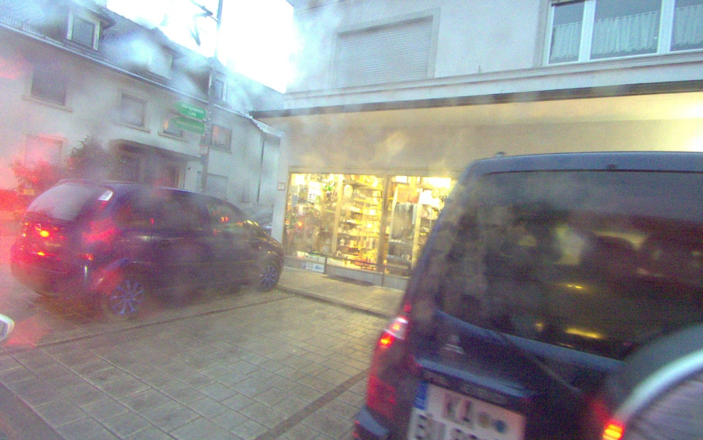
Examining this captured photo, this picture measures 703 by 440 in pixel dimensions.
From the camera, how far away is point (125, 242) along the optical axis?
13.5 feet

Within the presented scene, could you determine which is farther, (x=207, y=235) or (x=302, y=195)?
(x=302, y=195)

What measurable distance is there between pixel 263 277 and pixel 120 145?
14.2 metres

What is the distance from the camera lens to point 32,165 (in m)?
14.3

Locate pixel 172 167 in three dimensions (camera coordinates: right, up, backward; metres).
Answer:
(-9.44, 3.13, -18.84)

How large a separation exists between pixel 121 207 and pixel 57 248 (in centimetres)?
73

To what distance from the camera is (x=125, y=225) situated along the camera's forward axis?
13.7 ft

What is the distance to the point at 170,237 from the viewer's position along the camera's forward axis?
466 cm

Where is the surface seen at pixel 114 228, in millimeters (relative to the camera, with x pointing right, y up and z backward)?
(-2676, 18, -4056)

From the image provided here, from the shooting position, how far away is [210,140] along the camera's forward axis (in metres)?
7.56

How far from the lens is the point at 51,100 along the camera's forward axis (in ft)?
47.9

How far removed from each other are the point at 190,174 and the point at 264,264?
15179 mm

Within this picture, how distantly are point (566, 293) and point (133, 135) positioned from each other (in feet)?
64.1

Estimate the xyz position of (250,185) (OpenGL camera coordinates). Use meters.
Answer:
(-6.17, 2.56, -21.78)

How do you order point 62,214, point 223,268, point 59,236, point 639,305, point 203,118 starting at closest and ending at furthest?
point 639,305 → point 59,236 → point 62,214 → point 223,268 → point 203,118

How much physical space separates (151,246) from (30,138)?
1462 cm

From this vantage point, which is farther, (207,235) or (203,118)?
(203,118)

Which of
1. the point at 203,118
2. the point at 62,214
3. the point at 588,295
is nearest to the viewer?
the point at 588,295

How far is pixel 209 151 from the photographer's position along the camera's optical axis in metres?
7.60

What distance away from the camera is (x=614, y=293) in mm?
1549

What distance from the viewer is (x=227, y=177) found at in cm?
2132

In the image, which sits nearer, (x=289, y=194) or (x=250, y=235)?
(x=250, y=235)

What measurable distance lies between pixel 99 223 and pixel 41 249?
0.76 m
